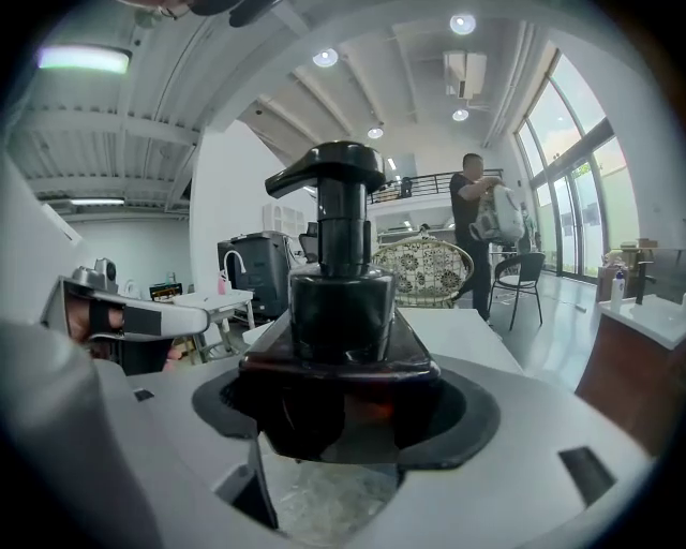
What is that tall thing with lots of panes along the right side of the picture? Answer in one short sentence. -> It is a tall set of windows with glass doors.
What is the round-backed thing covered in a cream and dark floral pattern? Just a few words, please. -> A patterned chair
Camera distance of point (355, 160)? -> About 0.076 meters.
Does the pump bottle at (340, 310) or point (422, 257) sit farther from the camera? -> It's point (422, 257).
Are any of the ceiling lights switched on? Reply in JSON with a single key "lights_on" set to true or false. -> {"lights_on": true}
